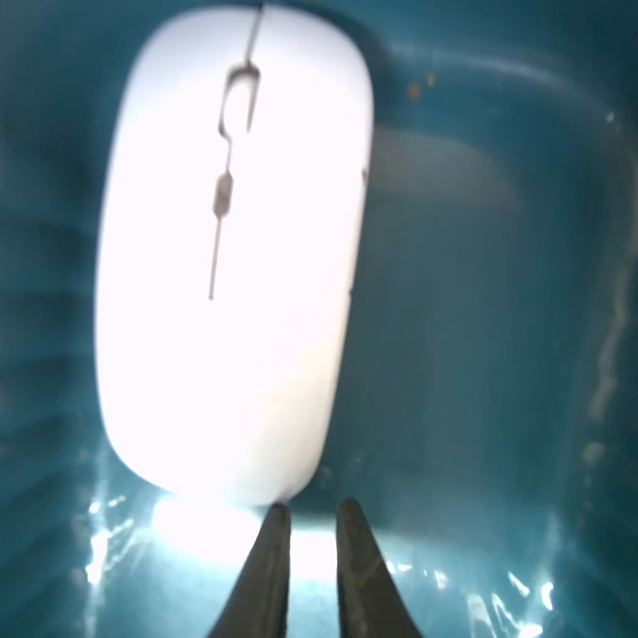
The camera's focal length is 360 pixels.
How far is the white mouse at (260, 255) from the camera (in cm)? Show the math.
Physical size ≈ 5.4 cm
Edge pixels: (100, 232), (354, 269)
Size in pixels = √((354 - 100)² + (269 - 232)²) = 257 px
Distance = focal length × physical size / size in pixels = 360 × 5.4 / 257 = 7.6 cm
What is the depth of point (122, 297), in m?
0.076
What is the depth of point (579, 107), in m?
0.085
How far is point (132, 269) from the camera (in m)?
0.075
